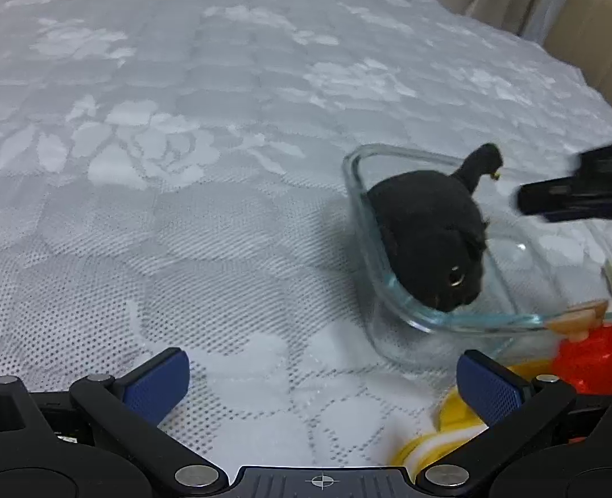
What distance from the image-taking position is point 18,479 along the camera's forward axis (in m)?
0.050

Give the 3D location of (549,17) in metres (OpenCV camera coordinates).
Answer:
(1.216, -1.175, 1.658)

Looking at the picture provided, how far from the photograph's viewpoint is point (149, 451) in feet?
0.220

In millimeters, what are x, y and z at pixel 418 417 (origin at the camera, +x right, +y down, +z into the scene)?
(53, 81, 188)

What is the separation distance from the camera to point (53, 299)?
188 millimetres

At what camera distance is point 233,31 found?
1.691ft

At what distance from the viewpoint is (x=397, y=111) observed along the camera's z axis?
0.438 metres

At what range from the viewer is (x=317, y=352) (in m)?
0.204

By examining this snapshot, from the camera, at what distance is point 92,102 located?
0.321m

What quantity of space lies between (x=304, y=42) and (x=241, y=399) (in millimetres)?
504

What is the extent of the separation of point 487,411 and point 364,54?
558 millimetres

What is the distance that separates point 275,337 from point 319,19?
2.066 ft

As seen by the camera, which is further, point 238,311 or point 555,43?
point 555,43

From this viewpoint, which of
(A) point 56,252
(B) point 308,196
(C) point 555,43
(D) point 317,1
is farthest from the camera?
(C) point 555,43

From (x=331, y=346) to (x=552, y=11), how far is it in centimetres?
225.3

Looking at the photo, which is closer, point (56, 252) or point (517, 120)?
point (56, 252)

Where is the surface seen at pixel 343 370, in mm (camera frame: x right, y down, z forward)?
(18, 59, 199)

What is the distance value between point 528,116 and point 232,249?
0.539m

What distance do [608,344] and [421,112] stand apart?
0.362 m

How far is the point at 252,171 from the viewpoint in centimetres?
29.8

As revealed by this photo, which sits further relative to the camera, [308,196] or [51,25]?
[51,25]

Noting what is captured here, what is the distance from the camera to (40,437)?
63mm

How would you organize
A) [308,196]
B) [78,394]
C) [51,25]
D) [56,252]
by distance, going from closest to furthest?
1. [78,394]
2. [56,252]
3. [308,196]
4. [51,25]
